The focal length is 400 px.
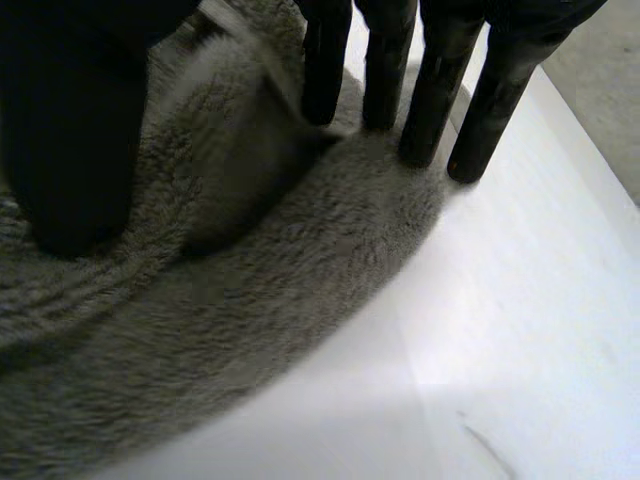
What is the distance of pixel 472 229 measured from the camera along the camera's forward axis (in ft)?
0.866

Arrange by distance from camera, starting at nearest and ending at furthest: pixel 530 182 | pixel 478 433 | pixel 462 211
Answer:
pixel 478 433, pixel 462 211, pixel 530 182

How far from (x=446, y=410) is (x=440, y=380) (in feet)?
0.043

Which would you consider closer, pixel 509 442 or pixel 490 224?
pixel 509 442

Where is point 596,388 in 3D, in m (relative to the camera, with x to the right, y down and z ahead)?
(0.176, 0.096, 0.246)

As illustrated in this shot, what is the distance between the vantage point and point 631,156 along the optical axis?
56.9cm

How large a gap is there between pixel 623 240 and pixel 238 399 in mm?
483

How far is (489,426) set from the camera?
0.596ft

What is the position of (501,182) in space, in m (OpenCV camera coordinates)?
(0.154, -0.045, 0.328)

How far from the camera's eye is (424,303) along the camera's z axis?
20.1 centimetres

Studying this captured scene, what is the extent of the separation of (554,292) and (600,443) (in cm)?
9.8

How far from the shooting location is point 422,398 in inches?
6.70

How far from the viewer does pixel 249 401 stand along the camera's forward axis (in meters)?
0.129

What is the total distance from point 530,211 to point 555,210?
53 mm

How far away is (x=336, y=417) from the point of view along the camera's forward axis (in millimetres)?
145

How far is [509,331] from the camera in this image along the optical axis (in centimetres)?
22.8

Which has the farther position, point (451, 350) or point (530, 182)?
point (530, 182)

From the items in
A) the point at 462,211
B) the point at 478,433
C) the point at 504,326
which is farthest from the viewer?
the point at 462,211

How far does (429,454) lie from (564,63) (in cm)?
73.2

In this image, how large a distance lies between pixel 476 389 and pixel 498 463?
0.032m

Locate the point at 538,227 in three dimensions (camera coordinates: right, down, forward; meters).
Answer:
(0.182, -0.008, 0.321)

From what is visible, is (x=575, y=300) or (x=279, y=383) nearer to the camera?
(x=279, y=383)

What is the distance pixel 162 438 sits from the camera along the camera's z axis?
0.356 ft
